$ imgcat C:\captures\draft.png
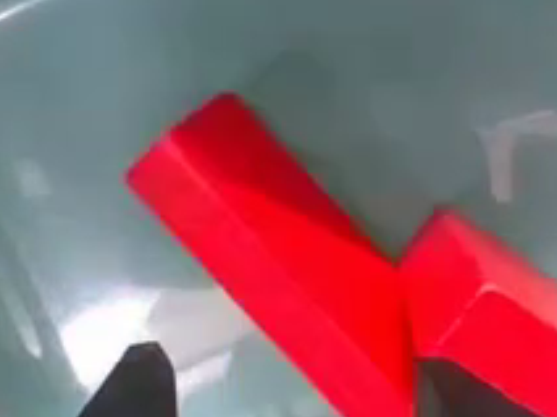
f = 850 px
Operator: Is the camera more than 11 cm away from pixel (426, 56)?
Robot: yes
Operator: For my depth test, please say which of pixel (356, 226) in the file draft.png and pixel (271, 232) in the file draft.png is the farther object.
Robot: Pixel (356, 226) in the file draft.png, I'd say.
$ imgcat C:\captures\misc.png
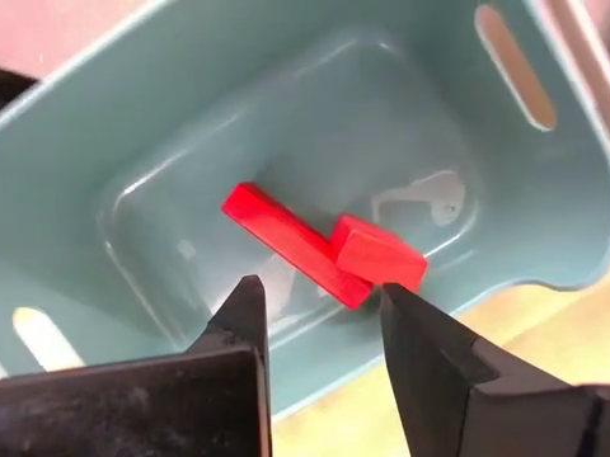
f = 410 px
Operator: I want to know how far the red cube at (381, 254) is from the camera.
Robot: Close to 15.3 cm.
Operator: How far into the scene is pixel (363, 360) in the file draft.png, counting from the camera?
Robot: Pixel (363, 360) in the file draft.png sits about 12.6 cm away.
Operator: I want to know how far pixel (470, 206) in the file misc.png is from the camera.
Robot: I'd say 19.6 cm.
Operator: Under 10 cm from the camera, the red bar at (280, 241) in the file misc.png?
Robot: no
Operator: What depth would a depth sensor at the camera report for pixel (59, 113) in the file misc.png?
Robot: The depth is 14.1 cm.
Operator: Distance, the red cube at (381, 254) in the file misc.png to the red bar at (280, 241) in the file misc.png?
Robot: They're about 4.7 cm apart.
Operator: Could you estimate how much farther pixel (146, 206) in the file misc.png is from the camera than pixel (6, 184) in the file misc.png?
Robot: Pixel (146, 206) in the file misc.png is farther by 5.6 cm.
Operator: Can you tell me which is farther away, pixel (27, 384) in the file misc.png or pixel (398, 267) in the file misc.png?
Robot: Pixel (398, 267) in the file misc.png is the more distant one.
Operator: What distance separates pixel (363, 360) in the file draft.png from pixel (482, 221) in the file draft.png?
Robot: Roughly 4.7 cm.
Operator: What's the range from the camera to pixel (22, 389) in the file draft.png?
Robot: Approximately 17.4 cm.
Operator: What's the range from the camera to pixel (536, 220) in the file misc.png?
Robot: Approximately 16.0 cm.
